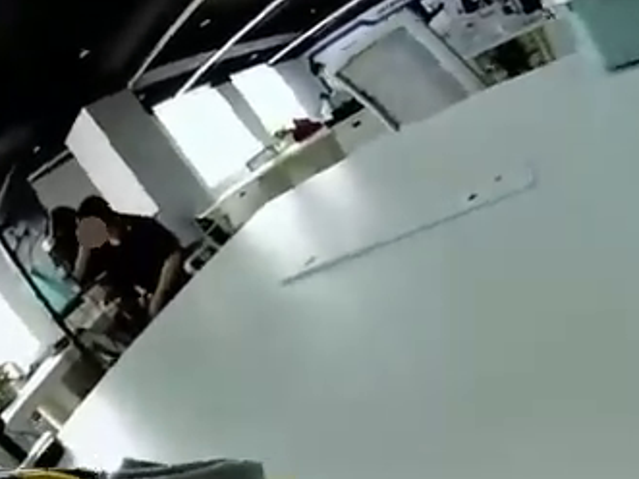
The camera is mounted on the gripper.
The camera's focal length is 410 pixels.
camera-to-point 373,111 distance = 1.3 m
point 294,275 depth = 0.5 m
more remote of point 321,39 and point 377,309 = point 321,39
